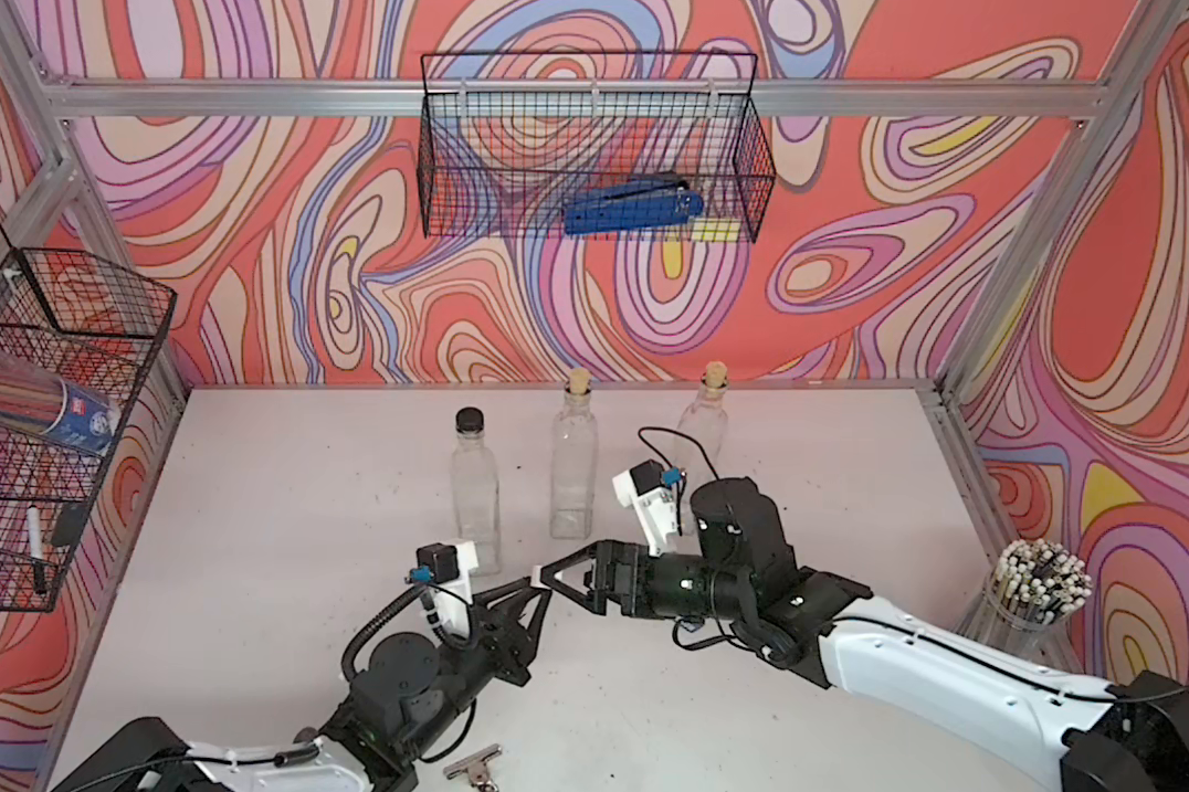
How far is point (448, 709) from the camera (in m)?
0.713
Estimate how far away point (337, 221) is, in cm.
105.5
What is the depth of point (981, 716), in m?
0.506
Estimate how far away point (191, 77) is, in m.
0.904
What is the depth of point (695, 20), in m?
0.878
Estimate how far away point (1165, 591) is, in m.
0.844
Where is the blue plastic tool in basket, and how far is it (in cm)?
(660, 204), 91.6 cm
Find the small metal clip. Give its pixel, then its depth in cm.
(475, 766), 87.0 cm
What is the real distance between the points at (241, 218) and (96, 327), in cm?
22.8
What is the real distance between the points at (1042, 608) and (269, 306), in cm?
101.9
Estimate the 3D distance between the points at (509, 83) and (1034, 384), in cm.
78.2
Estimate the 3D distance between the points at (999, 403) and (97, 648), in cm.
123.4
